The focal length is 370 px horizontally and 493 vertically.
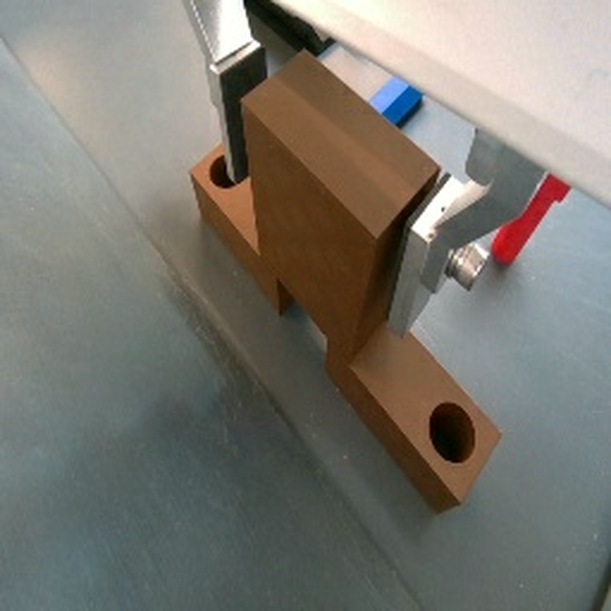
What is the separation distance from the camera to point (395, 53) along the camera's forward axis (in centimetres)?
7.4

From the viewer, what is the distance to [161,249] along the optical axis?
0.223m

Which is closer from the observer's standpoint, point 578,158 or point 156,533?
point 578,158

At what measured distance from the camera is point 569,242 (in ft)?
0.740

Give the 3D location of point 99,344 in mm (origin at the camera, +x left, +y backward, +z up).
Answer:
(77, -143, -12)

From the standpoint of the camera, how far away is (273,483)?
0.474 feet

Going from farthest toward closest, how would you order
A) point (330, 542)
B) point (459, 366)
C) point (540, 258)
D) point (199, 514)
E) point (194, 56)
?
1. point (194, 56)
2. point (540, 258)
3. point (459, 366)
4. point (330, 542)
5. point (199, 514)

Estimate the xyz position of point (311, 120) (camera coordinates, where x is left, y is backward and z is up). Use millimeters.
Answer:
(-4, -121, 45)

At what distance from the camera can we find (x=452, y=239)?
0.325ft

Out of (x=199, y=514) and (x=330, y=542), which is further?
(x=330, y=542)

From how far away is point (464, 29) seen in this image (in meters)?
0.065

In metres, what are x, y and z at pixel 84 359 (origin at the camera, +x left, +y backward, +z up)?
(0.078, -0.135, -0.015)

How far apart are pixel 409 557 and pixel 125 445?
12.4cm

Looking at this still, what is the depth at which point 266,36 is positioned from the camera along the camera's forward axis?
0.983 ft

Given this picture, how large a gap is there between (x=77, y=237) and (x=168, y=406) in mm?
87

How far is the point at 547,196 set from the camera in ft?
0.584

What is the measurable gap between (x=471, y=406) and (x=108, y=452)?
5.49 inches

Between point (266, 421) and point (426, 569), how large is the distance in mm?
85

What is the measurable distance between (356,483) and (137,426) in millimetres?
100

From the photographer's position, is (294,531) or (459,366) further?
(459,366)

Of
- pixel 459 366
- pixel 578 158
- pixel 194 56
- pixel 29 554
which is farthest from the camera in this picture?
pixel 194 56

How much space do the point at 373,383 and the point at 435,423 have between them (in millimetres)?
44

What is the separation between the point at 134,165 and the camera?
0.248 metres
